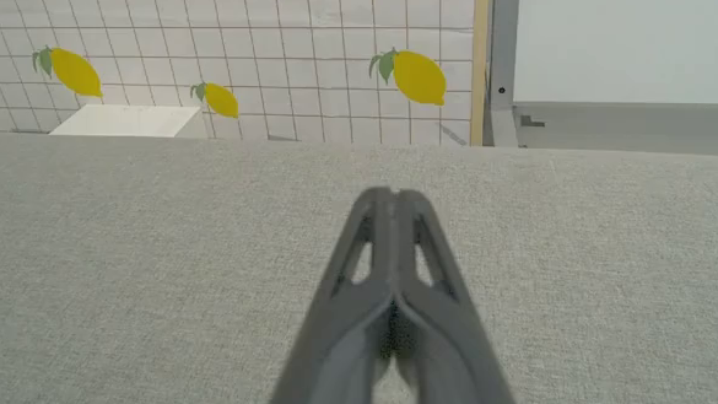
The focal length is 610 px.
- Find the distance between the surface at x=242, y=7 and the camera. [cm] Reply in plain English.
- Relative to the camera, the surface at x=242, y=7 sits at a depth of 91.1 cm.
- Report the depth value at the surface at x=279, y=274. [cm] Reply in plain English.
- The surface at x=279, y=274 appears at a camera distance of 31.9 cm.
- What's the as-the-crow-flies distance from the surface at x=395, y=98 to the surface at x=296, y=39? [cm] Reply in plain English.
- A straight line from the surface at x=395, y=98 to the surface at x=296, y=39 would be 18.1 cm long.
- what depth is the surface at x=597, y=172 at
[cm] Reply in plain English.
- From the viewpoint of this photo, the surface at x=597, y=172 is 39.6 cm away.
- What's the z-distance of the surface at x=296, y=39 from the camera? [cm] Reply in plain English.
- Looking through the camera, the surface at x=296, y=39 is about 92.6 cm away.
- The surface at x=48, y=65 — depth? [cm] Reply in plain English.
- The range from the camera to the surface at x=48, y=65 is 104.1 cm.
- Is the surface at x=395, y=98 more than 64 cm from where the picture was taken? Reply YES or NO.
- YES
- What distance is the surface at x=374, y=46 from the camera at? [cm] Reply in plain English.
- The surface at x=374, y=46 sits 90.7 cm from the camera.
